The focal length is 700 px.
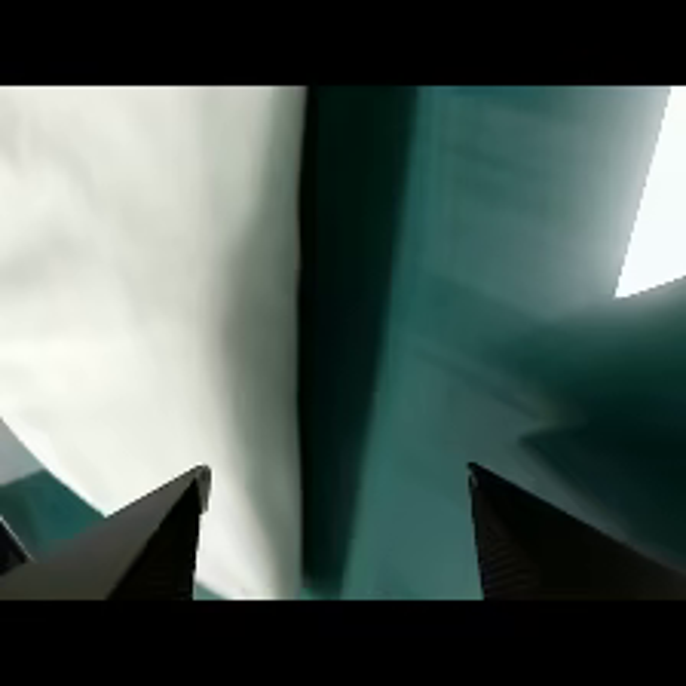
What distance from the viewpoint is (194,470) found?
6.52 inches

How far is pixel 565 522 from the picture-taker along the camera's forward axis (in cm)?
13.3

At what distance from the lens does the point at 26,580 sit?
108mm

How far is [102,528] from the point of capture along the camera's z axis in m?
0.127

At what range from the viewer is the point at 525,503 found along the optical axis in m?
0.143

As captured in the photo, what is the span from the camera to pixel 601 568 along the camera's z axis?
0.377ft

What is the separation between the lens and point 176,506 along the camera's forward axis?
14.1cm

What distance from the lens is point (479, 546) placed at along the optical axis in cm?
16.5

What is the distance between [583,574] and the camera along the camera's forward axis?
0.374 ft
